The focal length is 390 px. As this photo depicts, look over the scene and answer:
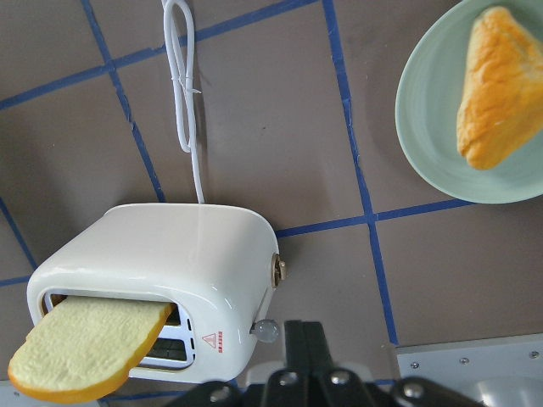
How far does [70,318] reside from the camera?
0.357m

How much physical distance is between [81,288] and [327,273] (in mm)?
275

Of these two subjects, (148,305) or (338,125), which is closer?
(148,305)

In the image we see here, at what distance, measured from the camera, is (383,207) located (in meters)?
0.444

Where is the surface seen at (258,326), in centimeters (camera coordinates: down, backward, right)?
(11.1, -35.8, -1.3)

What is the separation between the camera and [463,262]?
0.451m

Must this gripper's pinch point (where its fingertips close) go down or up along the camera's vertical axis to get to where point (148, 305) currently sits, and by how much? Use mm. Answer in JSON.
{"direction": "down", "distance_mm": 35}

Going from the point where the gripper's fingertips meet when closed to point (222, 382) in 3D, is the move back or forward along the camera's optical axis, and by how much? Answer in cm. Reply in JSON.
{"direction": "back", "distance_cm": 5.1}

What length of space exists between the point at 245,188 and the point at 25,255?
356 millimetres

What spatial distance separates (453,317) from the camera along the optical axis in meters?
0.480

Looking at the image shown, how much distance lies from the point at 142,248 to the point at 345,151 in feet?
0.764

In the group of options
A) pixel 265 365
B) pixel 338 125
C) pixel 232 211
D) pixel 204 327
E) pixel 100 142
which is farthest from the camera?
pixel 265 365

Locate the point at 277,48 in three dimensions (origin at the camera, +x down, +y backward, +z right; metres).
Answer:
(-0.159, -0.401, 0.004)

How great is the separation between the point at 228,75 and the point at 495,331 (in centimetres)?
43.5

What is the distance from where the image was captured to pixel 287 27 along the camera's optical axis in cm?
39.2

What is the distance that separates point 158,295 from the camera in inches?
13.40

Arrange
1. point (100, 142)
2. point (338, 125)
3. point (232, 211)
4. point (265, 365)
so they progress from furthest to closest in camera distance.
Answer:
point (265, 365) > point (100, 142) > point (232, 211) > point (338, 125)

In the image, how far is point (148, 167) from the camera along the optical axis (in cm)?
48.0

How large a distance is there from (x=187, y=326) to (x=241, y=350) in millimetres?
53

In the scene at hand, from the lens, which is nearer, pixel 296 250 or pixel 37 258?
pixel 296 250

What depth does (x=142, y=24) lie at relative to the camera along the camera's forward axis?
417mm

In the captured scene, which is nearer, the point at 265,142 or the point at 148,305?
the point at 148,305

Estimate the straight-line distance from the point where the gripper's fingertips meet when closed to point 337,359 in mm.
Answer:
412

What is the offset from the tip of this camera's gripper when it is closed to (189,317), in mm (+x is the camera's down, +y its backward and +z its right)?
(41, -184, -85)

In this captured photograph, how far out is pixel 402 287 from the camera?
1.565ft

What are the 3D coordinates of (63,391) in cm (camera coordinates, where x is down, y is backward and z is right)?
(13.9, -29.1, -15.6)

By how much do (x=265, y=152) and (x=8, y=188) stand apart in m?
0.364
